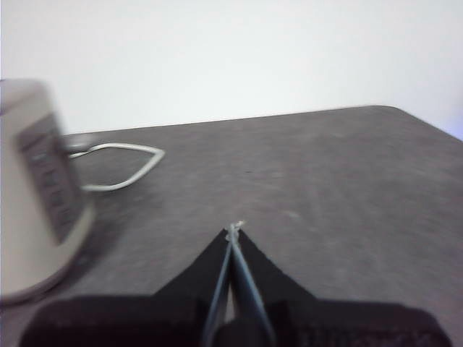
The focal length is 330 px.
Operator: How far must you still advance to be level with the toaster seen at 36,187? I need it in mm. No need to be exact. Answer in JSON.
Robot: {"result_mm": 136}
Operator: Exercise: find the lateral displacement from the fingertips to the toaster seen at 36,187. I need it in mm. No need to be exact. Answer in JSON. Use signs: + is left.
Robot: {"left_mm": 168}
